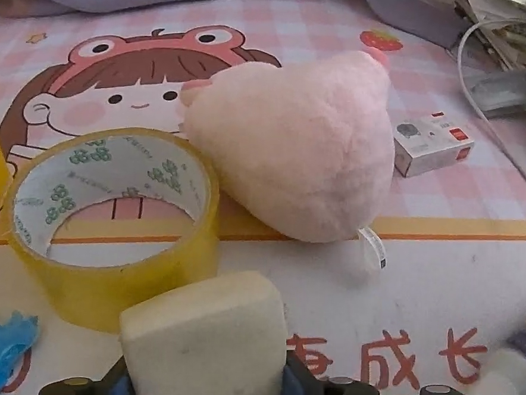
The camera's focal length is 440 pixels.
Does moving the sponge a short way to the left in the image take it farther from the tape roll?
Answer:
No
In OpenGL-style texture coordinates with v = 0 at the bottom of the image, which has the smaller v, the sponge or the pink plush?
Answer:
The sponge
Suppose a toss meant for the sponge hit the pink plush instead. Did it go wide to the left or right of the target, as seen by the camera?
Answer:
Right
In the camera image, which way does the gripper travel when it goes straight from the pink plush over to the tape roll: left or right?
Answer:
Left
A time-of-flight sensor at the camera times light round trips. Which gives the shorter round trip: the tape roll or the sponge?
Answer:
The sponge
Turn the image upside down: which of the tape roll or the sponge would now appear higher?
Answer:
The sponge
